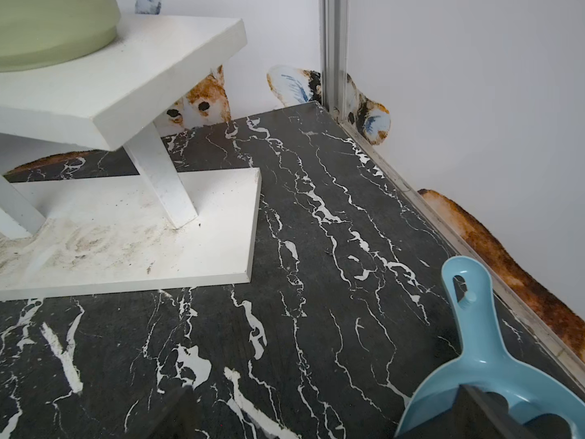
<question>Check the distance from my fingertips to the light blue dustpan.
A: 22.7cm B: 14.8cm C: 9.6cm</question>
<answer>B: 14.8cm</answer>
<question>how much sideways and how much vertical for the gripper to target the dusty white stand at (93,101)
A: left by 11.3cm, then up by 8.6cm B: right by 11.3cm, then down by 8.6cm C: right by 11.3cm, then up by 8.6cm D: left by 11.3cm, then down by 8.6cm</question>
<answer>A: left by 11.3cm, then up by 8.6cm</answer>
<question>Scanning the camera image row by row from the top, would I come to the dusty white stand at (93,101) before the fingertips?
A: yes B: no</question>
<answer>A: yes</answer>
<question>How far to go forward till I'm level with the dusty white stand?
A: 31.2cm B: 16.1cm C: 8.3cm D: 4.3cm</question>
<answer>C: 8.3cm</answer>
